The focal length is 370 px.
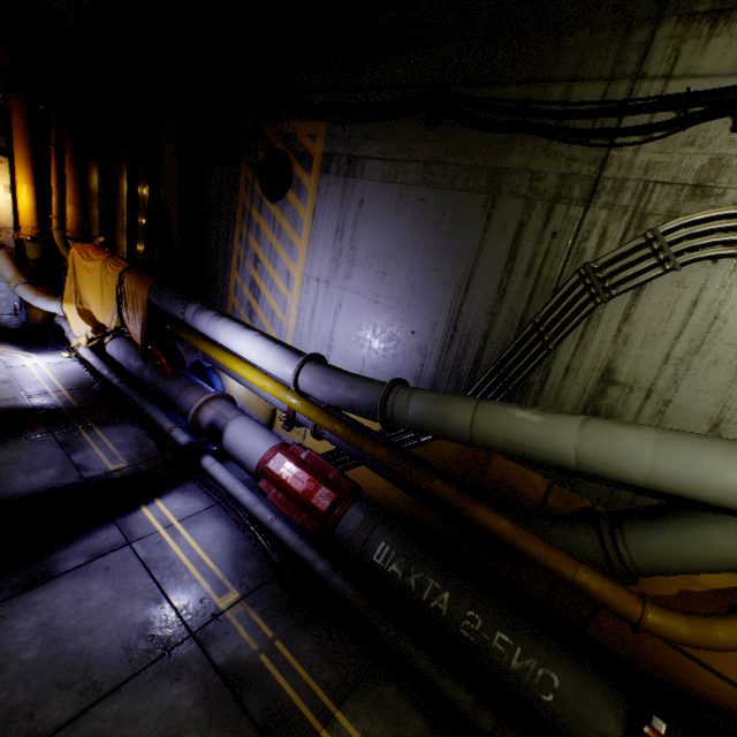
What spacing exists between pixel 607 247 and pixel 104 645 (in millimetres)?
6244

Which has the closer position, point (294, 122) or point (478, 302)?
point (478, 302)

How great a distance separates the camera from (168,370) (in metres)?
6.91

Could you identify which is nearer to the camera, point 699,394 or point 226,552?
point 699,394

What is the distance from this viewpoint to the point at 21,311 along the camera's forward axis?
9.52m

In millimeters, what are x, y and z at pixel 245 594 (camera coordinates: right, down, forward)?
(-1418, 2617, 4262)

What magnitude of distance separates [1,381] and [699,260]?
35.7 ft

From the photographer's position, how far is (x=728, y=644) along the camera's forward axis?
110 inches

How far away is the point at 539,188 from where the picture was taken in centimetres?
400

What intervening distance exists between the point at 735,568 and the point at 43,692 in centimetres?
574

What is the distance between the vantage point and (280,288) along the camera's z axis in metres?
6.71

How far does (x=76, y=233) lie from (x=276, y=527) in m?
9.53

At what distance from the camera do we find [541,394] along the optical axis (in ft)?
14.0

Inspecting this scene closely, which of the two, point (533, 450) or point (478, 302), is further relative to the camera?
point (478, 302)

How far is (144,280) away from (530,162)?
7104 mm

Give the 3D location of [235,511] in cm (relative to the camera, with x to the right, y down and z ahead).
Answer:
(-192, 207, 532)

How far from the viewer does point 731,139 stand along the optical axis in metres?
3.10

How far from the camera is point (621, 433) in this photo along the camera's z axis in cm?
288

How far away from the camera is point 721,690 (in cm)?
362

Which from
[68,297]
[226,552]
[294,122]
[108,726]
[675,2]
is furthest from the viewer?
[68,297]

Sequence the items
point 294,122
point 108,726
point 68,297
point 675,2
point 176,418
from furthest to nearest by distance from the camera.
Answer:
point 68,297 > point 176,418 > point 294,122 > point 675,2 > point 108,726

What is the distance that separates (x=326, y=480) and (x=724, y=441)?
13.9ft

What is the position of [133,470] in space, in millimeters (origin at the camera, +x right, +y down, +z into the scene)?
(-3657, 1583, 5723)
